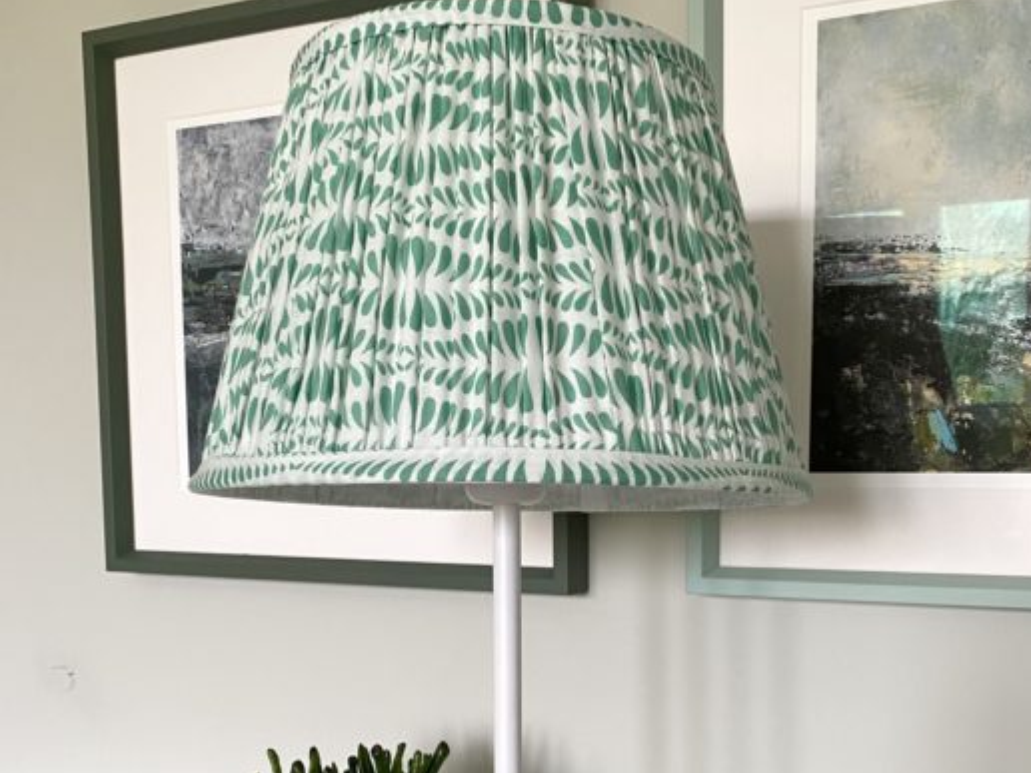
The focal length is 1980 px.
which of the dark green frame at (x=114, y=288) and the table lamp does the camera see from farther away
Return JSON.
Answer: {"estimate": "dark green frame"}
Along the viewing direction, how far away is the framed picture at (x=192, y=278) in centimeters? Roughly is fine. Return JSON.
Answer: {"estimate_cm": 111}
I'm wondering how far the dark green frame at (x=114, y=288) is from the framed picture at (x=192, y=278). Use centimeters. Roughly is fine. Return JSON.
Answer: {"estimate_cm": 6}
